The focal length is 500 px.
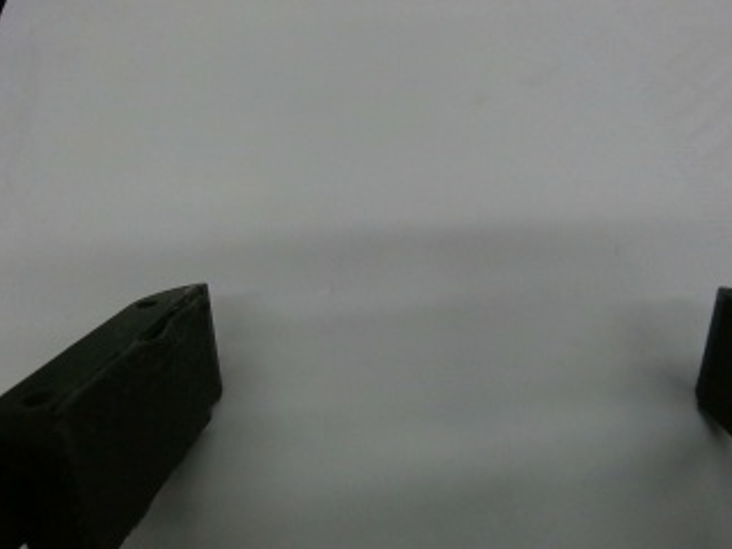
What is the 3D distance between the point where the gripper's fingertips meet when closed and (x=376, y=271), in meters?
0.020

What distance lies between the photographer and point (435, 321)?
110mm

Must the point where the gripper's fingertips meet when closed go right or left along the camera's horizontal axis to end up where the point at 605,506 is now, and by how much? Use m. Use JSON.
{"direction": "right", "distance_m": 0.026}

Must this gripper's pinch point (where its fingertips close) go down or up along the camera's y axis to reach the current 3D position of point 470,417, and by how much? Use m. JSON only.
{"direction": "down", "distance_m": 0.022}

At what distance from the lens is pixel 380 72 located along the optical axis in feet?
0.470

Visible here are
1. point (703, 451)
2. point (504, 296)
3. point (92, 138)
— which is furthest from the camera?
point (92, 138)

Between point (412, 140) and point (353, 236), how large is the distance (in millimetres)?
32

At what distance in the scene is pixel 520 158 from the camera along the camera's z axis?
0.126 m

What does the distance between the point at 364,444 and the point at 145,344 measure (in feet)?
0.163

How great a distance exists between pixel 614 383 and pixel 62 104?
0.164 m

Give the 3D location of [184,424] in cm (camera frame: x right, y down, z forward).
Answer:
(-2.8, 2.3, 7.9)

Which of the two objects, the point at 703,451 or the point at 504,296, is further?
the point at 504,296

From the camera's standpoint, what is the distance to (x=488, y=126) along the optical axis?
13.1 cm

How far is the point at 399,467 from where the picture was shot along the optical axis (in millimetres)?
98

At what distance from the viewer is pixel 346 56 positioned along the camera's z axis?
14.8 centimetres

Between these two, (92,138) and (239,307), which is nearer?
(239,307)

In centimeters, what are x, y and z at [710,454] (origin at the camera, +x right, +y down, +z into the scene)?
(6.5, 3.4, 8.8)

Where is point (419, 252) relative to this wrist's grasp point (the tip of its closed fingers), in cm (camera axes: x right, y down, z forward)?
(-0.7, -1.3, 0.5)

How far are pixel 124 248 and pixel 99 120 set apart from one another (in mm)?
44

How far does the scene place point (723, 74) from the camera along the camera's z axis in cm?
13.2

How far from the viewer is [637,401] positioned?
9.8cm

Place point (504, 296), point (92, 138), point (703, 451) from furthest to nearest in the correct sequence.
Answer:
point (92, 138) → point (504, 296) → point (703, 451)

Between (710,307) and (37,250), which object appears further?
(37,250)

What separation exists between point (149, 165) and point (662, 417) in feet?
0.450

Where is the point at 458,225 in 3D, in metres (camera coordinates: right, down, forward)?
(0.023, -0.012, 0.119)

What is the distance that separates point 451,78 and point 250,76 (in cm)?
5.8

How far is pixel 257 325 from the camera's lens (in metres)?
0.114
